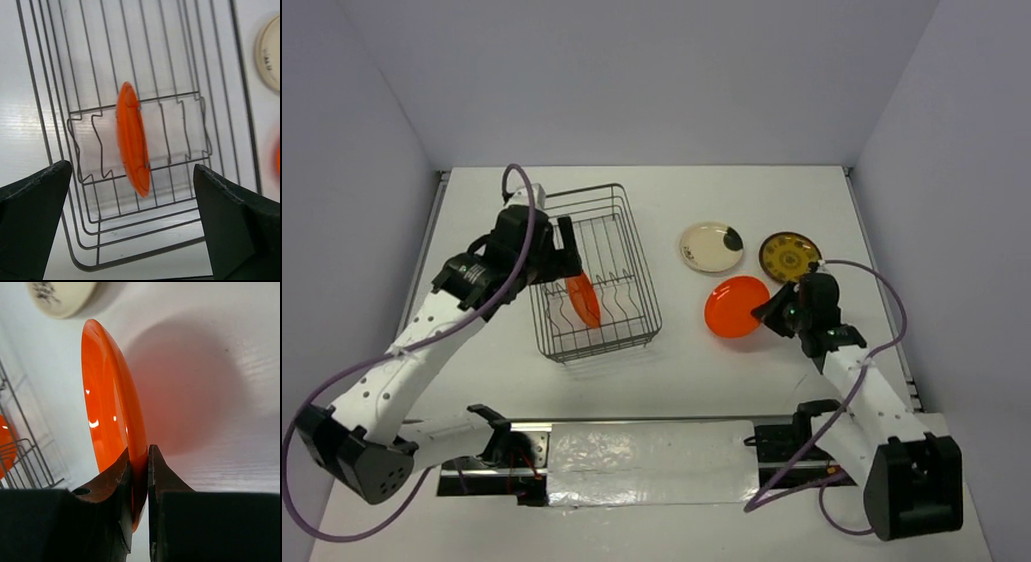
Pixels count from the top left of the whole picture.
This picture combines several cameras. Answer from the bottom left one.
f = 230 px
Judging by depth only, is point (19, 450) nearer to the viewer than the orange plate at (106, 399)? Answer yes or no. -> No.
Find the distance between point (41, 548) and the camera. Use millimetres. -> Around 30 millimetres.
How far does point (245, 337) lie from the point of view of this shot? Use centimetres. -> I'd estimate 15.6 centimetres.
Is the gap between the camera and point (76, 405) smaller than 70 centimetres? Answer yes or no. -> Yes.
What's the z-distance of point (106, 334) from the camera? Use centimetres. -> Roughly 13.5 centimetres.
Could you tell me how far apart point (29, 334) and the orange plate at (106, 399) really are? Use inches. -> Close to 7.1 inches.
